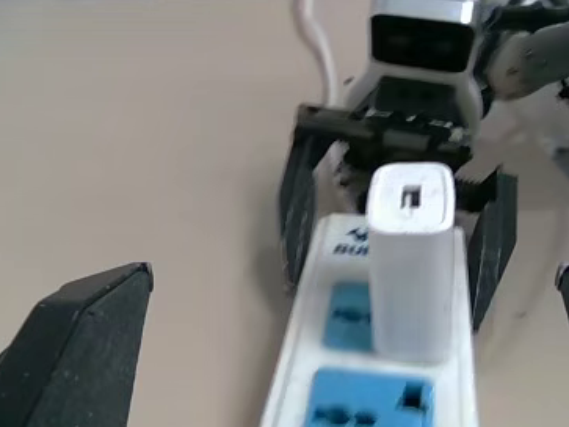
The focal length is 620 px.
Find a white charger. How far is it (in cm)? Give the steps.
Position in the image: (413, 195)
Edge pixels: (411, 164), (411, 361)
Apparent span = 361 - 164 = 197 px
Real span: about 5.9 cm
Distance from the camera = focal length * real span / apparent span = 620 * 5.9 / 197 = 18.6 cm
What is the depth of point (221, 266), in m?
0.292
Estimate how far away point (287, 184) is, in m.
0.264
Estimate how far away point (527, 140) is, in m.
0.386
